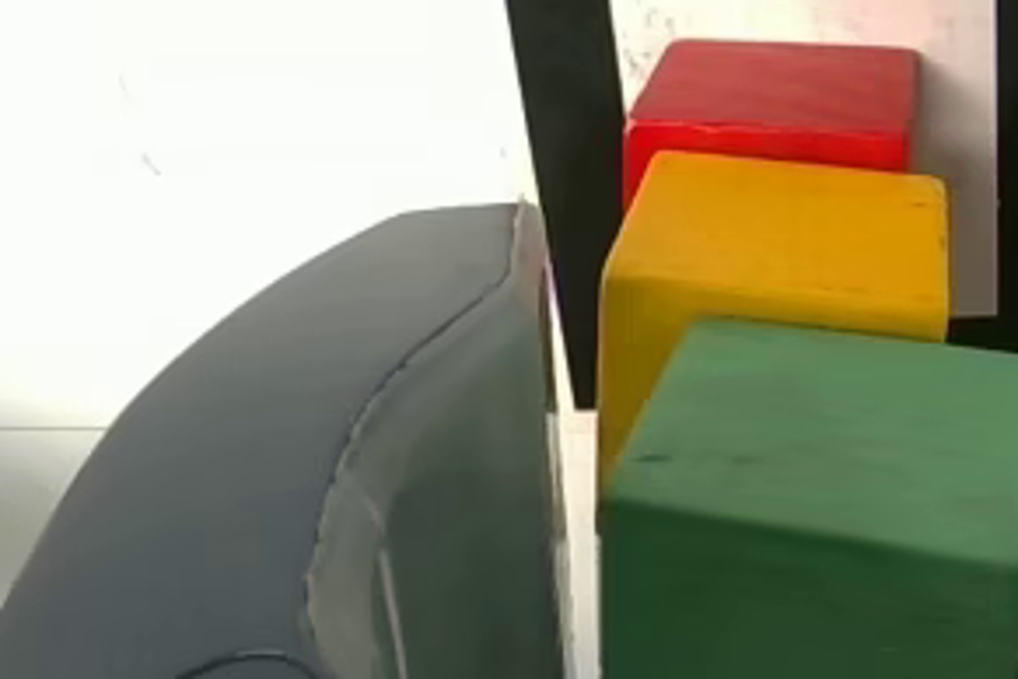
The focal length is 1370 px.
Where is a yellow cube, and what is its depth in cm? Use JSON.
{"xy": [729, 236], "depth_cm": 16.9}
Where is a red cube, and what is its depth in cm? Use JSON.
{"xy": [774, 99], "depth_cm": 20.1}
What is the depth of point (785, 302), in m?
0.156
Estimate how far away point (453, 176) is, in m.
0.251
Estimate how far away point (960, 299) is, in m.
0.238
